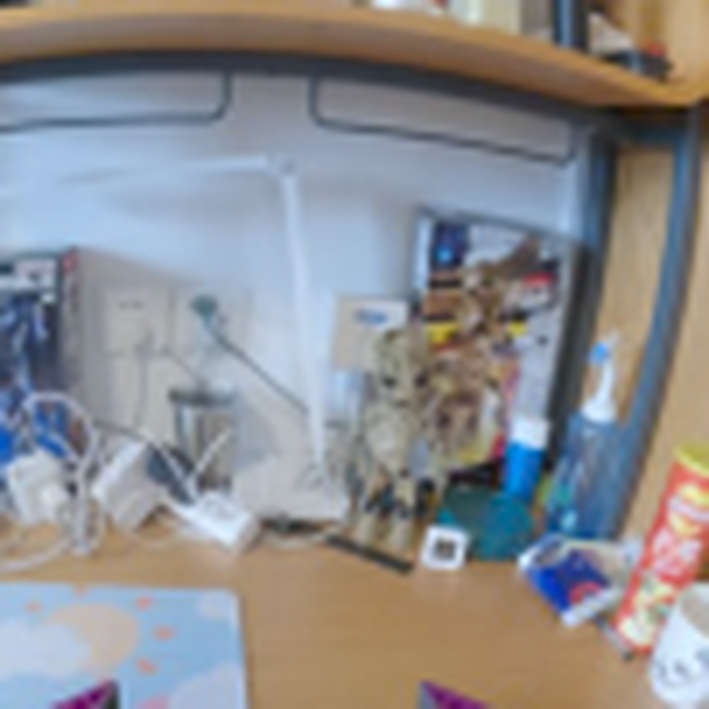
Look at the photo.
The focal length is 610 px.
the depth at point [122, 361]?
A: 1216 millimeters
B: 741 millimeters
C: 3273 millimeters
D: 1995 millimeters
B: 741 millimeters
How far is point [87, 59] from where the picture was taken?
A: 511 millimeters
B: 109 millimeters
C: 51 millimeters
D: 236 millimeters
A: 511 millimeters
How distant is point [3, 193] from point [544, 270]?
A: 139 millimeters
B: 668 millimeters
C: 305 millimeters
B: 668 millimeters
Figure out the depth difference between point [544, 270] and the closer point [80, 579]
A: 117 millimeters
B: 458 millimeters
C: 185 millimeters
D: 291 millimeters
C: 185 millimeters
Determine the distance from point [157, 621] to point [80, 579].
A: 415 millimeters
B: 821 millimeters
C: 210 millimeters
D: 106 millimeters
D: 106 millimeters
